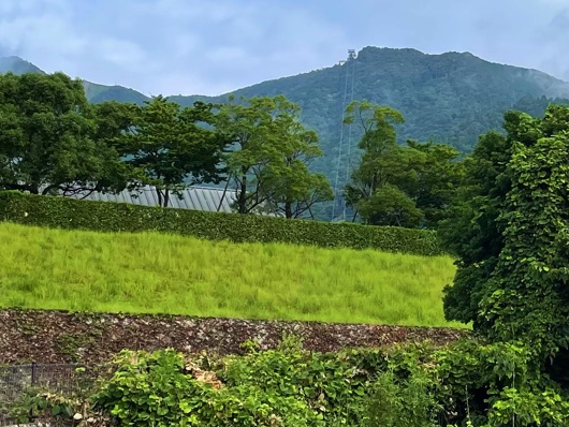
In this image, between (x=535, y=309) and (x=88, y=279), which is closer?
(x=535, y=309)

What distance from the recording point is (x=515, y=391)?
10.5 m

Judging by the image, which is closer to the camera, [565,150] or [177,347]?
[565,150]

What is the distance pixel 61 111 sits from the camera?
42074mm

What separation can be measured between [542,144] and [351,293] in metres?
15.3

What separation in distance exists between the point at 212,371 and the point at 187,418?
1.19 metres

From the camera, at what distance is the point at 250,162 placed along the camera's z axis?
4343 centimetres

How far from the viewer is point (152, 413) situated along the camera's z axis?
30.3 ft

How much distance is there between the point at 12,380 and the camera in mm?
11758

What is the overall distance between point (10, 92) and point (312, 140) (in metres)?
14.1

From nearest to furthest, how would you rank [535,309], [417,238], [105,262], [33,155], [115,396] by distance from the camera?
[115,396] → [535,309] → [105,262] → [417,238] → [33,155]

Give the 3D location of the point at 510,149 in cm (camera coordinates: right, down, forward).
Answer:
(344, -96, 1351)

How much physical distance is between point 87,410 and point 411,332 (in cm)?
1534

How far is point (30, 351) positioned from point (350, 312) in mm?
8923

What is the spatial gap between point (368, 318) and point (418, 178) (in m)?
24.1

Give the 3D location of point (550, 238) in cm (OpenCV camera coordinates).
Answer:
(353, 35, 1181)

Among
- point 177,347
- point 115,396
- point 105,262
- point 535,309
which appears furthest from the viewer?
point 105,262

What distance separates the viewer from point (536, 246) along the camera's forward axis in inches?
472

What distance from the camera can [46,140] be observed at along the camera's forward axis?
4119cm

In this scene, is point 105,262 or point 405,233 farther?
point 405,233

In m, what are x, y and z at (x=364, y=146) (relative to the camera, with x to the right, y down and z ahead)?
(4.55, -3.79, 51.15)

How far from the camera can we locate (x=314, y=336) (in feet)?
75.0

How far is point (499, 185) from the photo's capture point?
13389mm
